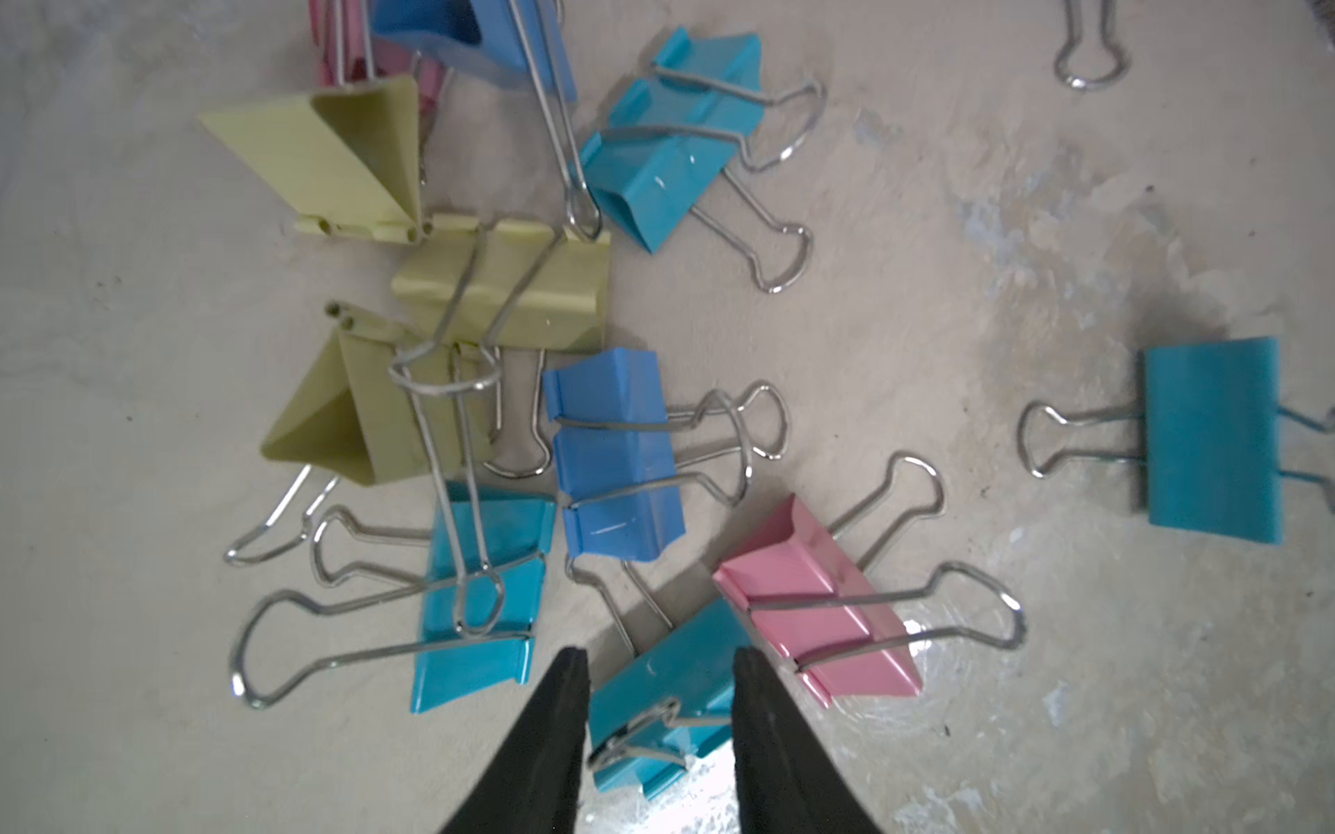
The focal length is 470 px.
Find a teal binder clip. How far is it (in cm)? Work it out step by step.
Position in the image: (1212, 415)
Edges: (1176, 345), (1176, 527)
Size in the image = 527 - 345 = 182 px
Real size ≈ 5.0 cm
Depth = focal length · real size / size in the image = 470 · 5.0 / 182 = 12.9 cm
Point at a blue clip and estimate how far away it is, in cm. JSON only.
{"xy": [461, 670], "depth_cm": 12.6}
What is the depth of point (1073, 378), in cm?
14.7
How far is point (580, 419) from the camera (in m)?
0.133
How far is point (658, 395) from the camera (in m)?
0.135
